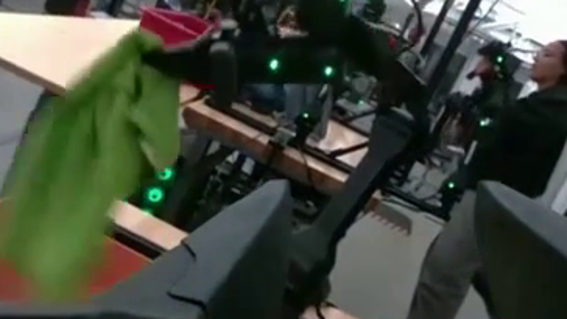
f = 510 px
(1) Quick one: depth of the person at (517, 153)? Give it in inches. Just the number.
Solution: 76.2
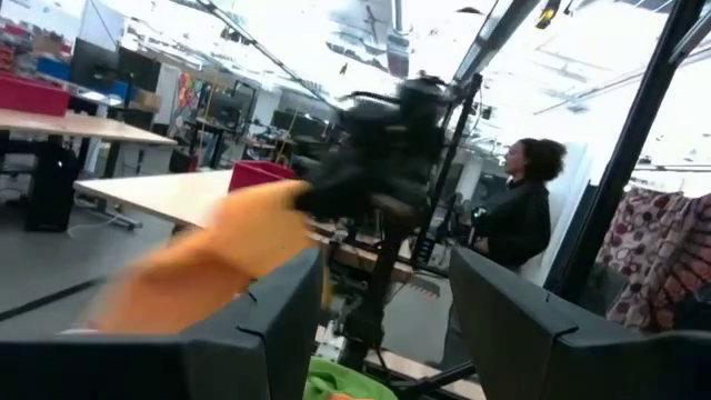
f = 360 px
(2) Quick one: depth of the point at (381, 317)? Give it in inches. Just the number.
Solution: 30.8
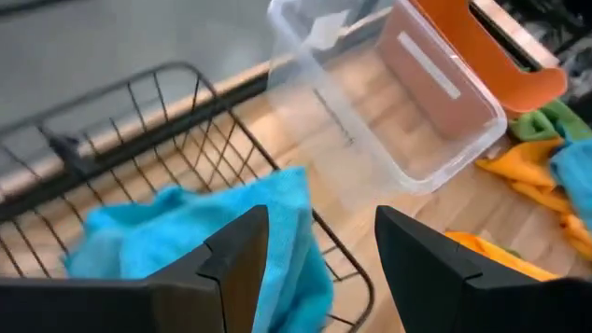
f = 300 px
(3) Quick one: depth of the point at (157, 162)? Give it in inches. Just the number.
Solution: 14.7
